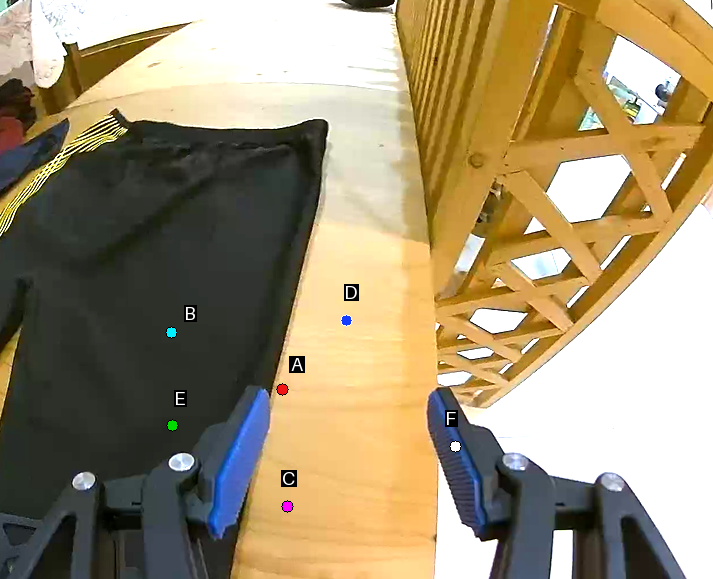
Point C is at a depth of 176 millimetres.
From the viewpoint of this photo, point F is 84 millimetres away.
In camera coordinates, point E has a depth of 194 millimetres.
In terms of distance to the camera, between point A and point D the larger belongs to point D.
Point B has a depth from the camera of 232 millimetres.
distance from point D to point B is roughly 129 millimetres
